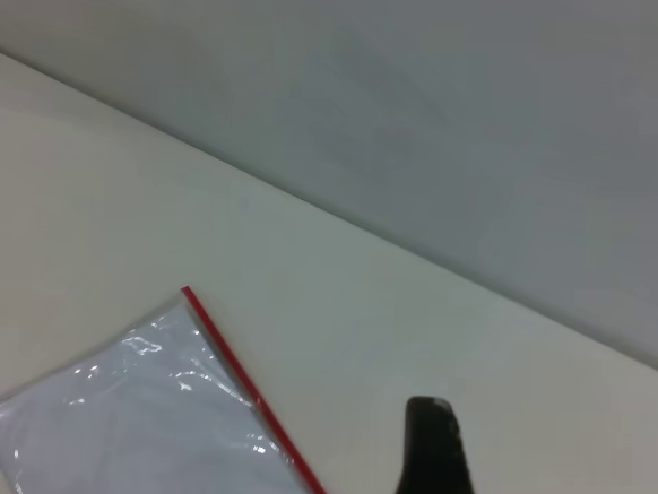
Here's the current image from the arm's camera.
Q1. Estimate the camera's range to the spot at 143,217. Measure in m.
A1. 0.803 m

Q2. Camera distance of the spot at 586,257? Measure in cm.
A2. 67.2 cm

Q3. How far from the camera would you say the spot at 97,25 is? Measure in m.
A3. 0.783 m

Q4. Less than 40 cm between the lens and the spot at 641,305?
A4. nope

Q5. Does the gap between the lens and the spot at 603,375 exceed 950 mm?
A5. nope

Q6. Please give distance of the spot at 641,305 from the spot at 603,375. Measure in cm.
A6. 9.9 cm

